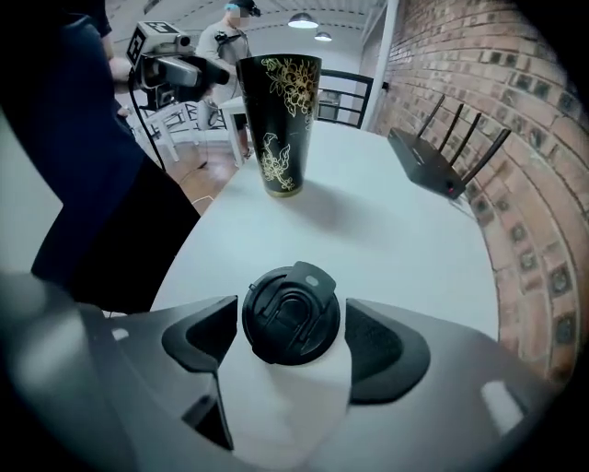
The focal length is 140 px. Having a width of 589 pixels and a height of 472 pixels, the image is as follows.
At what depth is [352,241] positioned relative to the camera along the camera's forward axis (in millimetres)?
174

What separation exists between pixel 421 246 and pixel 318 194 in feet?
0.61

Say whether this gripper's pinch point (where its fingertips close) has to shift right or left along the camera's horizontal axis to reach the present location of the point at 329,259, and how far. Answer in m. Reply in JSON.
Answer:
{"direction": "right", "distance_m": 0.051}

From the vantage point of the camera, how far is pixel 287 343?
0.09 metres

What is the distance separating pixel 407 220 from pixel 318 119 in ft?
5.78

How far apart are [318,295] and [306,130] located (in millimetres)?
170

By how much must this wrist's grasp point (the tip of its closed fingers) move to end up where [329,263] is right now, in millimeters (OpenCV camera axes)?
(50, -14, 53)

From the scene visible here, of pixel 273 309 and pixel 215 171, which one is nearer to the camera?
pixel 273 309

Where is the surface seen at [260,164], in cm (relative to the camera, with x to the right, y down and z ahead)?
(-4.5, -9.1, 17.7)

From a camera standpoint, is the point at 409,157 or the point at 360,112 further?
the point at 360,112

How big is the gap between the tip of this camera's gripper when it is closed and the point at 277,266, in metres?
0.05

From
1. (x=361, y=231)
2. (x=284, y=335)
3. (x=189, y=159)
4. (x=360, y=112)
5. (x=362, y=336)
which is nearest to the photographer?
(x=362, y=336)

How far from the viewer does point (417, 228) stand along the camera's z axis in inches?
7.27

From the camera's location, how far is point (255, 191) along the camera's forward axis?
0.723 feet

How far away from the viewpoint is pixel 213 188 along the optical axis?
1.31 meters

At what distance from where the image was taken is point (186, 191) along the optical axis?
1.30 m

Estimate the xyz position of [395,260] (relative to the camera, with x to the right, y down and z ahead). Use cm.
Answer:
(13.6, 4.1, 15.9)

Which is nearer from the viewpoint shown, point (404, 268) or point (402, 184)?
point (404, 268)

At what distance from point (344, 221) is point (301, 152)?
0.362 ft

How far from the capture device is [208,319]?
5.7 centimetres

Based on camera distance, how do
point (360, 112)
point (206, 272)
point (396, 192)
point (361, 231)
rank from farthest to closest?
point (360, 112) > point (396, 192) > point (361, 231) > point (206, 272)

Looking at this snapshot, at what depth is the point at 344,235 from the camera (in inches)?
7.02

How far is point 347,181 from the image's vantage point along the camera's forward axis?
9.18 inches

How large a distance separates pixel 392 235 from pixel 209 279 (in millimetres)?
256

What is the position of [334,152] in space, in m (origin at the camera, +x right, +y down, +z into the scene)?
(0.093, -0.177, 0.284)

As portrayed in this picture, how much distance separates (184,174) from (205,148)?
645 millimetres

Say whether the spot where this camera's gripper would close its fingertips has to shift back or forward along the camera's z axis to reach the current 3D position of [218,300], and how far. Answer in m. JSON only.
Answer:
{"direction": "back", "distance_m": 0.032}
